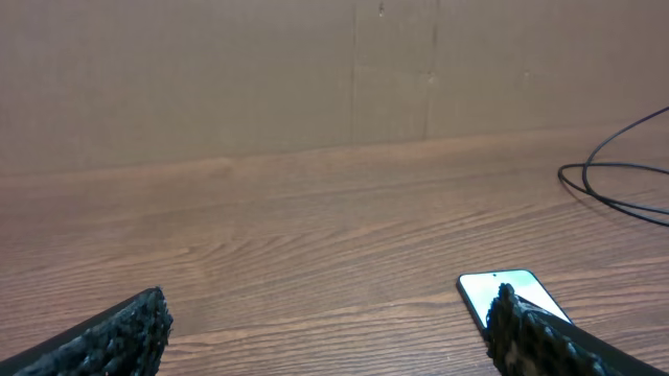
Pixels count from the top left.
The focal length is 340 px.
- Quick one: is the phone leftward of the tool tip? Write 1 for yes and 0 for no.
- 0
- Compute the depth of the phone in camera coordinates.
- About 31.7 cm
